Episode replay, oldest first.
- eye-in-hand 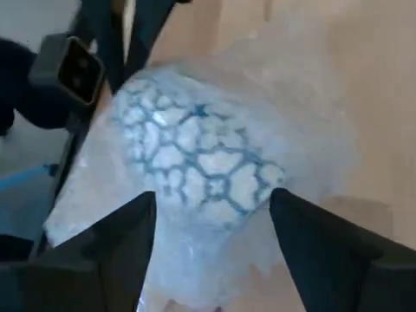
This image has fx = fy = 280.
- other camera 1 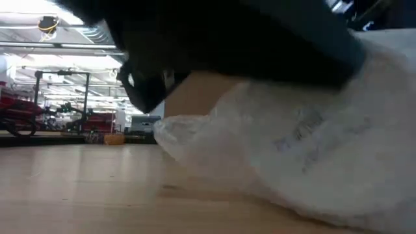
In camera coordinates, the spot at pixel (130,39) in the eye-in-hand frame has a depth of 14.0 cm.
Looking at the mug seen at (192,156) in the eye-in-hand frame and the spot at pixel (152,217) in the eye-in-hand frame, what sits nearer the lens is the spot at pixel (152,217) in the eye-in-hand frame.
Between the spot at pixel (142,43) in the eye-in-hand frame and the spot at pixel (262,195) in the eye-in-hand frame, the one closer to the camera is the spot at pixel (262,195) in the eye-in-hand frame.
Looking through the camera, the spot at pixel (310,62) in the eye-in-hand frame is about 22.1 cm away.
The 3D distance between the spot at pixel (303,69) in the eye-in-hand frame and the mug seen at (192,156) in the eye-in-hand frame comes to 14.3 cm.
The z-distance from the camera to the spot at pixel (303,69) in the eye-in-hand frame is 22.0 cm.
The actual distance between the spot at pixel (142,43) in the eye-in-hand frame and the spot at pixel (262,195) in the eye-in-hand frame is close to 9.5 cm.
